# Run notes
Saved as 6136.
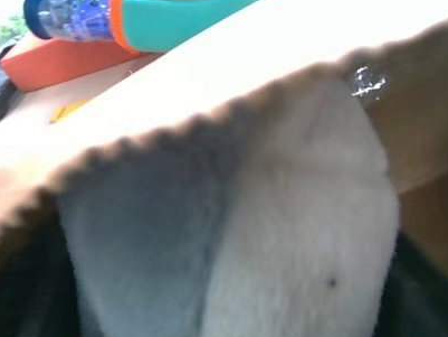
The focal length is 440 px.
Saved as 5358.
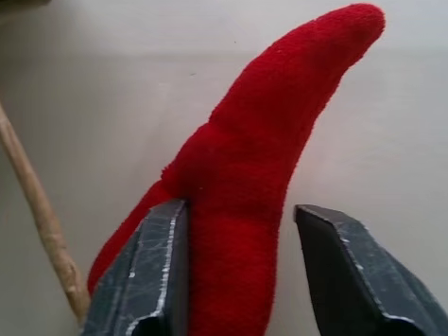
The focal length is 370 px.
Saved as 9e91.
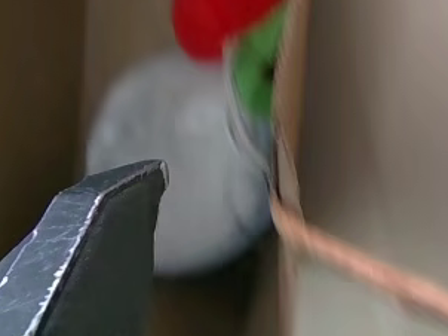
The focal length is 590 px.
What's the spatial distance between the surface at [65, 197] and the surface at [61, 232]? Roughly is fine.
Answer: 1 centimetre
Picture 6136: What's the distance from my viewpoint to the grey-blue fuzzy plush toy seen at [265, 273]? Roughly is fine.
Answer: 6 centimetres
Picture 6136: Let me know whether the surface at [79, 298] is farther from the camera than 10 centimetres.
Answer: No
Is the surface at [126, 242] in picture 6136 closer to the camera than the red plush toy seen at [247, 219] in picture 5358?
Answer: Yes
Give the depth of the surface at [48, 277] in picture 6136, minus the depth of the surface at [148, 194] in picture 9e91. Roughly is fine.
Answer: -4 centimetres
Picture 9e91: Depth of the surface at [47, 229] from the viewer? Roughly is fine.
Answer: 8 centimetres
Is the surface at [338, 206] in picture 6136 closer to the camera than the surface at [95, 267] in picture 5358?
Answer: Yes
